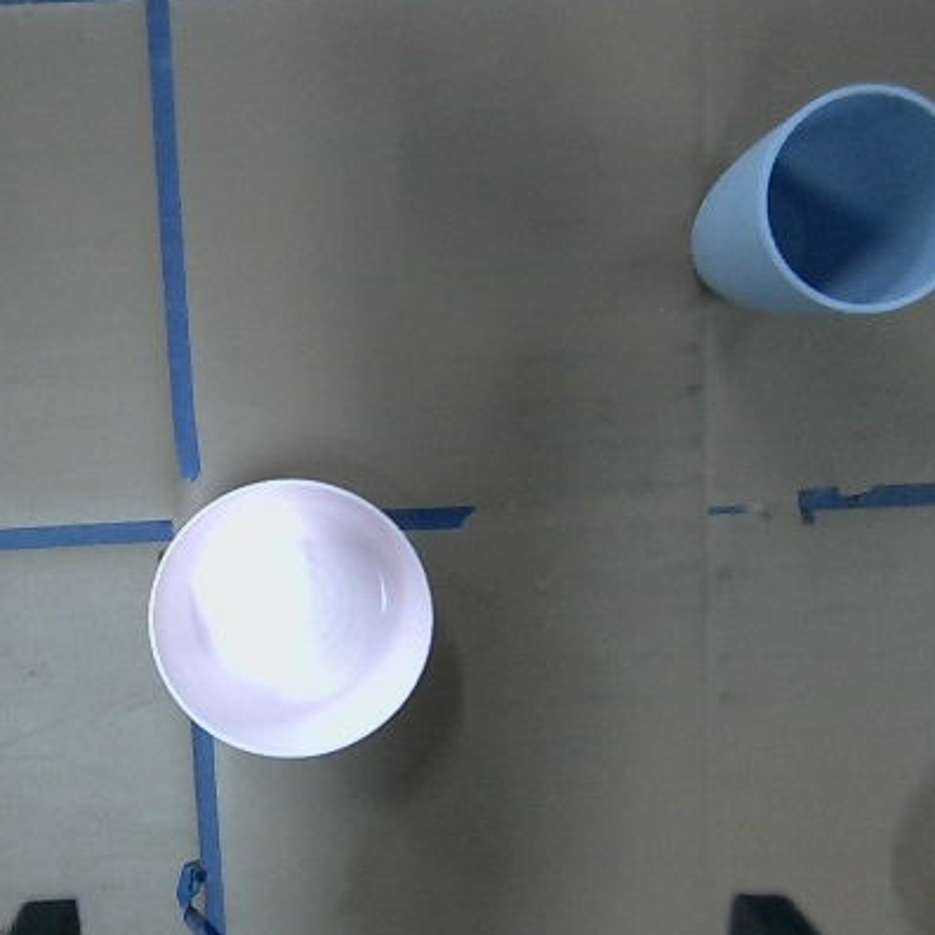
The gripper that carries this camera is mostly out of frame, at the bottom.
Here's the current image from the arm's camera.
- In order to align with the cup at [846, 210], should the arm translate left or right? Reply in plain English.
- I'm going with right.
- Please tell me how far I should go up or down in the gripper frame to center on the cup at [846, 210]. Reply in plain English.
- Move 0.154 m up.
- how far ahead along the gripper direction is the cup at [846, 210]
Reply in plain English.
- Estimated 0.304 m.
